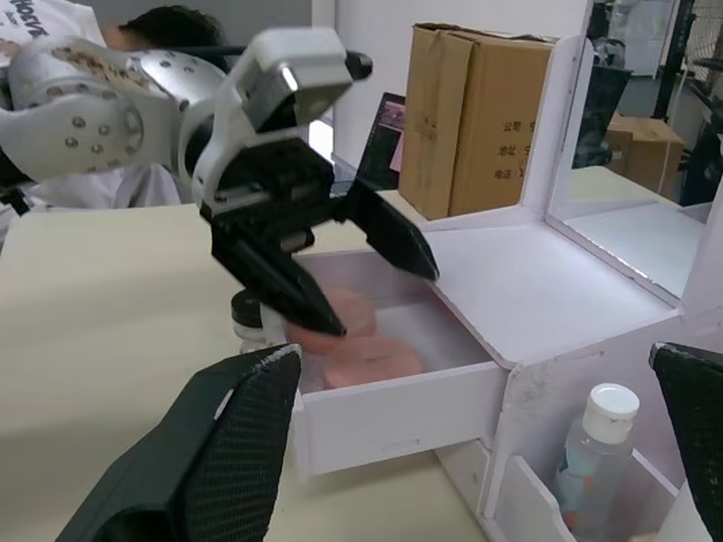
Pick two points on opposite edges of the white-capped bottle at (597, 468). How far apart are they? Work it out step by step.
Actual size ≈ 2.8 cm
Endpoints: (564, 459), (623, 476)
Apparent size = √((623 − 564)² + (476 − 459)²) = 61 px
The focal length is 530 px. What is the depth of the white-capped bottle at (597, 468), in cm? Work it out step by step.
Distance = focal length × actual size / apparent size = 530 × 2.8 / 61 = 24.3 cm
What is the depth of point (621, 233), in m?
0.376
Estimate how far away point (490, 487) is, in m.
0.287
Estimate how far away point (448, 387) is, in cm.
25.0
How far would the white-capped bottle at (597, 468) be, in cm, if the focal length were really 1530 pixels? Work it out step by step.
Distance = focal length × actual size / apparent size = 1530 × 2.8 / 61 = 70.2 cm
